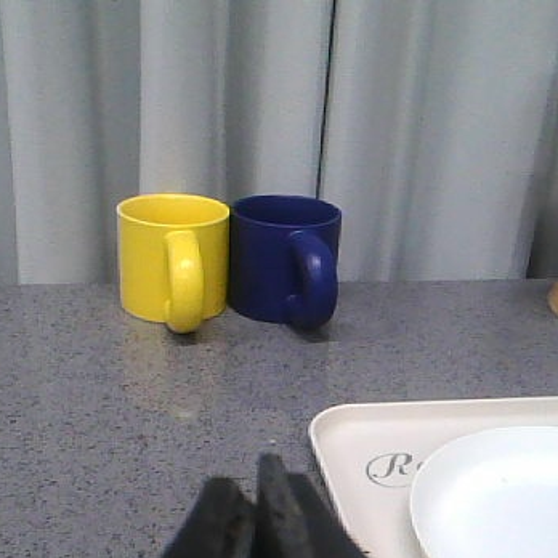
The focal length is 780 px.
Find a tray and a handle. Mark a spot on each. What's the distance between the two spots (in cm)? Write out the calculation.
Tray: pixel (371, 448), depth ≈ 46.7 cm
Handle: pixel (185, 276), depth ≈ 56.3 cm
Difference in the image plane ≈ 16.3 cm
Depth difference = 56.3 - 46.7 = 9.6 cm
Straight-line distance = sqrt(difference in the image plane^2 + depth difference^2) = sqrt(16.3^2 + 9.6^2) = 18.9 cm
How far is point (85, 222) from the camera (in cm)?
67.2
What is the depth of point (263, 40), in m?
0.622
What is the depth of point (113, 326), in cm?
61.1
